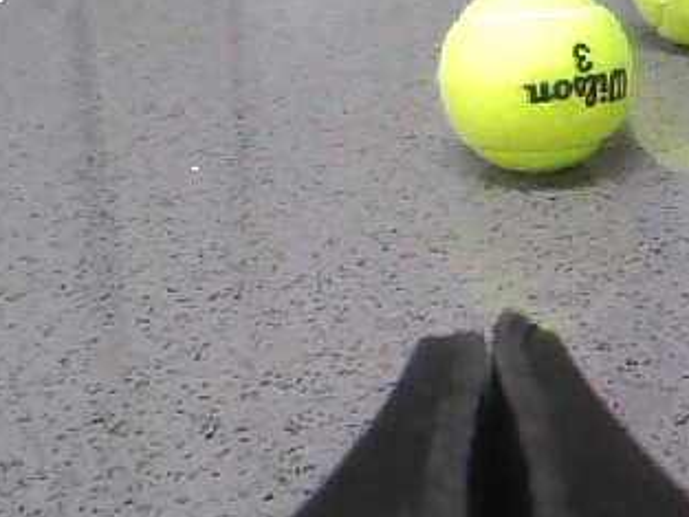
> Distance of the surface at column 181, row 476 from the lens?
about 25.6 cm
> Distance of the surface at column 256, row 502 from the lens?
about 24.4 cm
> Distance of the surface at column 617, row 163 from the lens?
about 37.9 cm
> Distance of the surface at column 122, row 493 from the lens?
about 25.3 cm
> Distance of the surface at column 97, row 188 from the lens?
about 40.9 cm
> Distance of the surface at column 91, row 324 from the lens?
about 32.1 cm
